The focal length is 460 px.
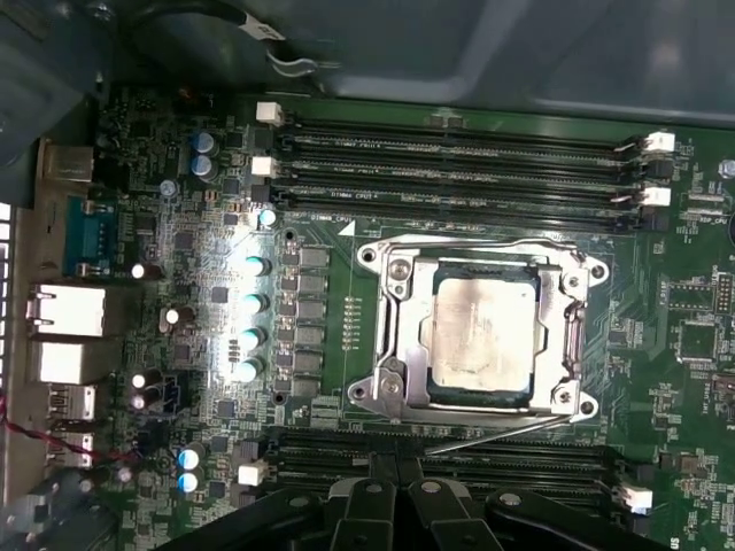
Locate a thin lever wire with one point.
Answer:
(469,442)

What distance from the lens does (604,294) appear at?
0.189m

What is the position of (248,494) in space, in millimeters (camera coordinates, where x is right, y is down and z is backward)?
(-46, 83, -177)

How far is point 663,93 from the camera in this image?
0.165 metres

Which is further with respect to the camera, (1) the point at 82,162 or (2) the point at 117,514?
(2) the point at 117,514

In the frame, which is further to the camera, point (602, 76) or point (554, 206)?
point (554, 206)

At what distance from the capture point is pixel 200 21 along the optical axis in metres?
0.137

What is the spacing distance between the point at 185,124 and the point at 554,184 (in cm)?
15.3

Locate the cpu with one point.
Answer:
(482,331)

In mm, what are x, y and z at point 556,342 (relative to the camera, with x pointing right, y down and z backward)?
(77, 24, -182)

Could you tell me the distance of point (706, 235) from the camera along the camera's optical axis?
0.621ft

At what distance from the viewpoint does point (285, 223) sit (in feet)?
0.612

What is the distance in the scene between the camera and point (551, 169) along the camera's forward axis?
18.5 centimetres

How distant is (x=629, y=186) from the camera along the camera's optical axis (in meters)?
0.180

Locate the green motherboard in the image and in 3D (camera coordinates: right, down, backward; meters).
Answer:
(334, 346), at (-0.013, 0.026, -0.187)

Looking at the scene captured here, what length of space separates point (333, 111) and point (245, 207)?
53 millimetres

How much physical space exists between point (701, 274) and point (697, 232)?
0.018 meters

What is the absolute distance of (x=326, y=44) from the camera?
154 millimetres

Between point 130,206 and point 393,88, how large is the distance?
11.7cm
